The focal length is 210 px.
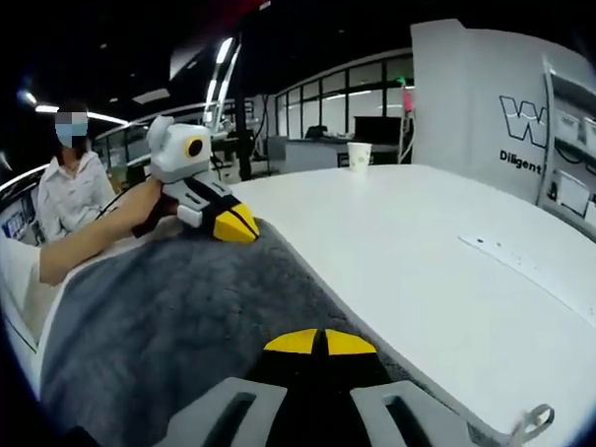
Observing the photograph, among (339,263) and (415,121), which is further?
(415,121)

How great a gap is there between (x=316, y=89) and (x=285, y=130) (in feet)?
6.59

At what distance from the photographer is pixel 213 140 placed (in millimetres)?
443

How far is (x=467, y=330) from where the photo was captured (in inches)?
3.84

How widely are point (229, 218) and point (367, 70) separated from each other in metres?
4.40

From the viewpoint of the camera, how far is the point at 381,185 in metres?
0.44

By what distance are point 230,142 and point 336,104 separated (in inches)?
180.79

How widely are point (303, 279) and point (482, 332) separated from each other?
0.15 metres

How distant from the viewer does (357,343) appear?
86mm

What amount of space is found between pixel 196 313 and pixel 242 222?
4.81 inches

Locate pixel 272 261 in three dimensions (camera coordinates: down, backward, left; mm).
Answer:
(35, -189, 24)

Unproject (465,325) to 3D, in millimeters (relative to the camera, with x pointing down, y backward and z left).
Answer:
(74, -102, -122)

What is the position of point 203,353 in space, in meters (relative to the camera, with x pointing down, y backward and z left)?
(0.078, -0.100, 0.060)

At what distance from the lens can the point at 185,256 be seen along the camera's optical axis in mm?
202

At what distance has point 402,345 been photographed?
10.3 centimetres

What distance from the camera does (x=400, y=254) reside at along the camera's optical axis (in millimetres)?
196

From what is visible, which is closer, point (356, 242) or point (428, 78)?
point (356, 242)

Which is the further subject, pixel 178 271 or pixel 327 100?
pixel 327 100

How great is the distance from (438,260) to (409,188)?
0.30 m

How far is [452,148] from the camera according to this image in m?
1.77

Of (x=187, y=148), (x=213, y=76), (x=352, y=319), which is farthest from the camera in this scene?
(x=213, y=76)

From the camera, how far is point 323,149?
214.4 centimetres

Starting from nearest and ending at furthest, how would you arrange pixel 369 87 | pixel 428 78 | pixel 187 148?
pixel 187 148 → pixel 428 78 → pixel 369 87
